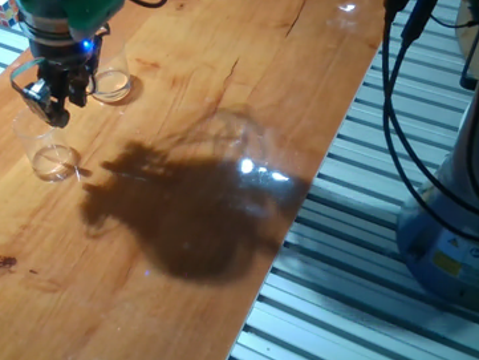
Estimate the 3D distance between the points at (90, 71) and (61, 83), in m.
0.07
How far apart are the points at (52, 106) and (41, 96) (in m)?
0.05
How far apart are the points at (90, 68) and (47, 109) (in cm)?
9.7
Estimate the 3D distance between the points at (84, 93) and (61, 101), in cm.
5.7
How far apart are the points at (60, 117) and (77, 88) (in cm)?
5.2
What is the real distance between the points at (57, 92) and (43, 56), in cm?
8.1
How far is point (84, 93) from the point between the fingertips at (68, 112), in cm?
3.6
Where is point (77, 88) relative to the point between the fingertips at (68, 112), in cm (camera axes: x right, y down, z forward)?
1.6, -3.3, -1.3
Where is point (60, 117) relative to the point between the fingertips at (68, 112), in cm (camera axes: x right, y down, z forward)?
-0.1, 0.9, -3.9
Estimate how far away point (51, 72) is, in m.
0.74
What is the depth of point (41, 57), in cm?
72.4
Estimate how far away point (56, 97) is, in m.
0.79
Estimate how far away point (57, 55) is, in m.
0.71
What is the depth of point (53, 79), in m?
0.75
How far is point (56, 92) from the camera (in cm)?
79.2
